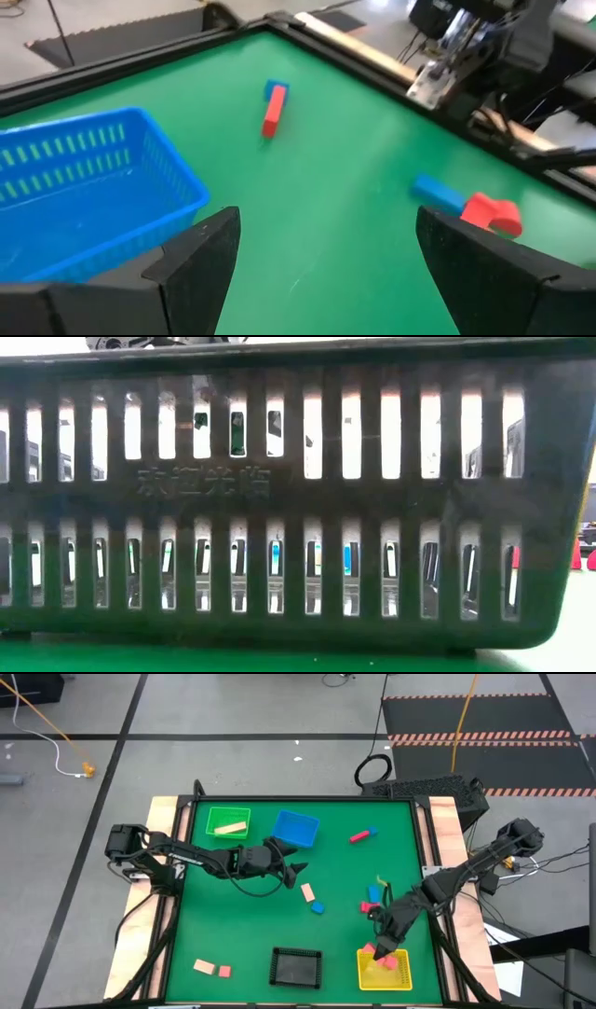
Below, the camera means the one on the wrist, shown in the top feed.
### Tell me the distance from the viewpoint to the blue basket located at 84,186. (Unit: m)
0.239 m.

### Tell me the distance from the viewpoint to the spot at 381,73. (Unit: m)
0.532 m.

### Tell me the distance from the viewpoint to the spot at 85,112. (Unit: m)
0.298 m.

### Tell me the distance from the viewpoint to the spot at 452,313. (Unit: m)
0.086 m.

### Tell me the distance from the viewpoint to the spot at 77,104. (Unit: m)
0.303 m.

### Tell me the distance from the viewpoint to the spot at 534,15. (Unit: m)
0.366 m.

